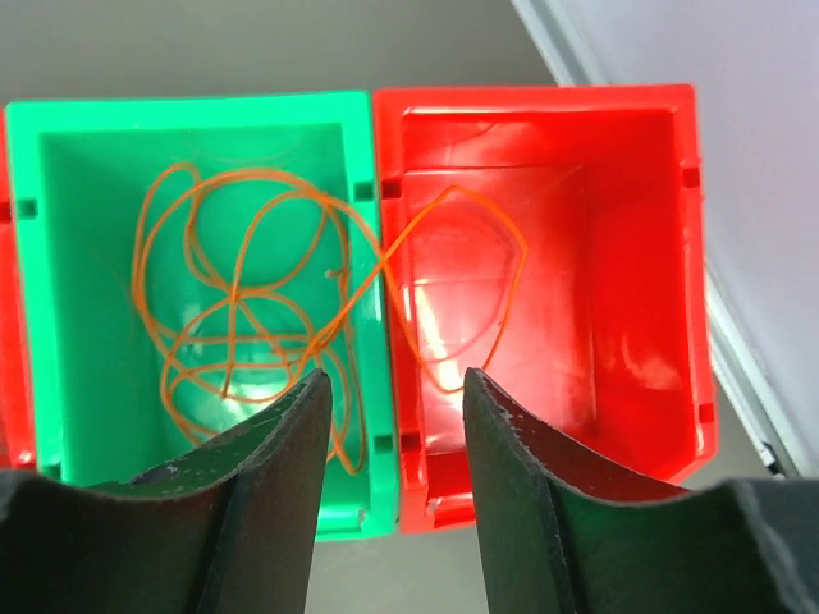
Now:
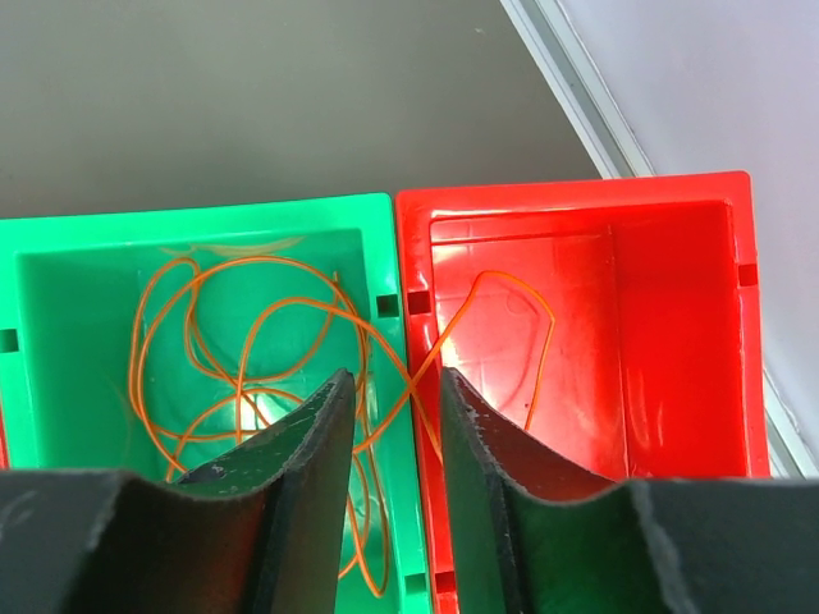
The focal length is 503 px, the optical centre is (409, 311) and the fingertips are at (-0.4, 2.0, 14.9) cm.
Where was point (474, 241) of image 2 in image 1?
[453, 166]
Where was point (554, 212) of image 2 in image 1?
[520, 118]
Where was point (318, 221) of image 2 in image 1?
[303, 116]
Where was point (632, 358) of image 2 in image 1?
[598, 283]
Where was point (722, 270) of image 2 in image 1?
[669, 175]
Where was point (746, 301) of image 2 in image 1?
[690, 201]
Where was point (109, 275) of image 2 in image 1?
[117, 176]
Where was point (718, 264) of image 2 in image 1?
[665, 169]
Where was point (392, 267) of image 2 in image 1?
[368, 158]
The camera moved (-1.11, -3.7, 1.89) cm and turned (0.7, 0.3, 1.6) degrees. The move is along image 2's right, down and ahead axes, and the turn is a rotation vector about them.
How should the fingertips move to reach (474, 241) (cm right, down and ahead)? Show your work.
Same point in image 1: (453, 166)
Lens distortion: small
Without the rotation = (453, 166) rotated by (-0.7, -0.3, -1.6) degrees = (446, 172)
Disparity in y = 172 − 241 = -69 px
Pixels from centre = 172 − 311 = -139 px
Depth = (focal length × move down − pixels from centre × move ahead) ÷ disparity = (503 × (-3.7) − (-139) × 1.89) ÷ (-69) = (-1861.1 − (-262.71)) ÷ (-69) = -1598.39 ÷ (-69) = 23.2 cm
Right of the camera = (x − centre x) × depth ÷ focal length = (474 − 409) × 23.2 ÷ 503 = 3.0 cm
Down from the camera = (y − centre y) × depth ÷ focal length = (241 − 311) × 23.2 ÷ 503 = -3.2 cm
Offset = (right, down, depth) − fingertips = (3.0, -3.2, 23.2) − (-0.4, 2.0, 14.9) = (3.4, -5.2, 8.3) cm
If I closed now, would that point be between the fingertips? no
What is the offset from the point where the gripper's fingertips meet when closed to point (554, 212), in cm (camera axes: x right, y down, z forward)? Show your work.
Same point in image 1: (520, 118)
Lens distortion: small
Without the rotation = (520, 118) rotated by (-0.7, -0.3, -1.6) degrees = (511, 122)
Disparity in y = 122 − 212 = -90 px
Pixels from centre = 122 − 311 = -189 px
Depth = (focal length × move down − pixels from centre × move ahead) ÷ disparity = (503 × (-3.7) − (-189) × 1.89) ÷ (-90) = (-1861.1 − (-357.21)) ÷ (-90) = -1503.89 ÷ (-90) = 16.7 cm
Right of the camera = (x − centre x) × depth ÷ focal length = (554 − 409) × 16.7 ÷ 503 = 4.8 cm
Down from the camera = (y − centre y) × depth ÷ focal length = (212 − 311) × 16.7 ÷ 503 = -3.3 cm
Offset = (right, down, depth) − fingertips = (4.8, -3.3, 16.7) − (-0.4, 2.0, 14.9) = (5.2, -5.3, 1.8) cm
If I closed now, would that point be between the fingertips? no
